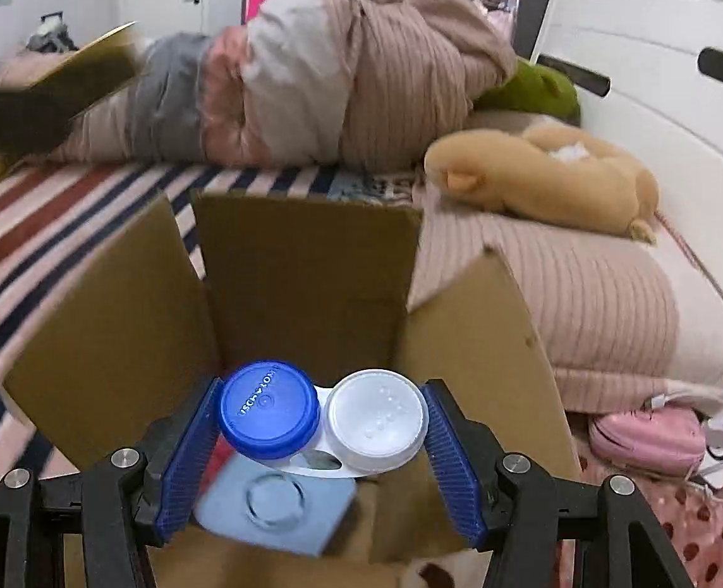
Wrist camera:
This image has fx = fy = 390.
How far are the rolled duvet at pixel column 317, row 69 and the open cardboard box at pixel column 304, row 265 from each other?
41.0 cm

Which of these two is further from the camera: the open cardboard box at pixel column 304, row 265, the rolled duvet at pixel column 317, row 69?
The rolled duvet

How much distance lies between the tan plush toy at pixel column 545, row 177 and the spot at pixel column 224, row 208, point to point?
36.2 cm

